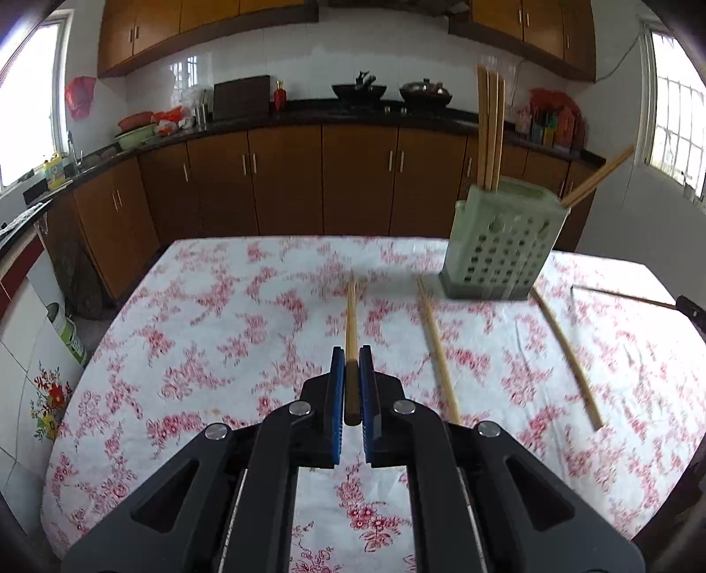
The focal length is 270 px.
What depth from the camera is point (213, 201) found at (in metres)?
1.380

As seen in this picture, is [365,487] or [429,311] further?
[429,311]

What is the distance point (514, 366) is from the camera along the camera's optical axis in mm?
239

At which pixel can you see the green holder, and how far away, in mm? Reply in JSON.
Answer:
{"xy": [503, 247], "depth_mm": 271}

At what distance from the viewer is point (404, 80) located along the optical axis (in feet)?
4.695

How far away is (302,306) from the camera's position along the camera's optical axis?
0.303 meters

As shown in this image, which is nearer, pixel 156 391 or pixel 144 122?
pixel 156 391

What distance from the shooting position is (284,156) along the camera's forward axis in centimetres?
125.4

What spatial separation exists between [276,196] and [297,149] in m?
0.291

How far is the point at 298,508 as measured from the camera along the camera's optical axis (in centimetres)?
14.0

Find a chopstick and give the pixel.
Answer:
[351, 318]

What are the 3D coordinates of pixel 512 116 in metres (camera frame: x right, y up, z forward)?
(1.228, 1.308, 1.520)

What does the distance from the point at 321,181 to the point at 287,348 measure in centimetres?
126.2

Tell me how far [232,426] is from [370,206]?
1402mm

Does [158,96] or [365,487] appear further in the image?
[158,96]

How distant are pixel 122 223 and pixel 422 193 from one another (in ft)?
5.675

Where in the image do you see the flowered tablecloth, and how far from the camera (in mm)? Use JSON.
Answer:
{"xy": [199, 335], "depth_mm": 257}

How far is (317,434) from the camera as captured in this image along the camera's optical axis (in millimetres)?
67

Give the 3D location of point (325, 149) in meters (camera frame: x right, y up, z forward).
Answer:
(-0.135, 0.689, 1.243)

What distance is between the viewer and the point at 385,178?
1354mm
